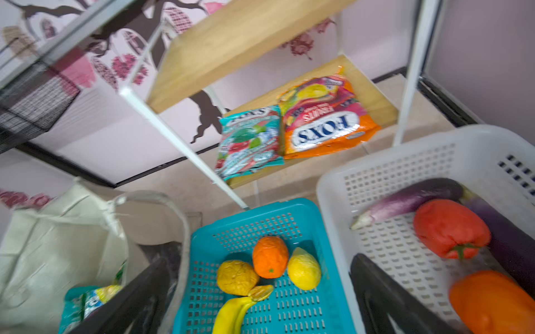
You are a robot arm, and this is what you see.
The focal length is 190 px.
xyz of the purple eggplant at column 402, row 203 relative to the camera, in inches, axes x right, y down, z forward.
(9.3, 2.7, 12.2)
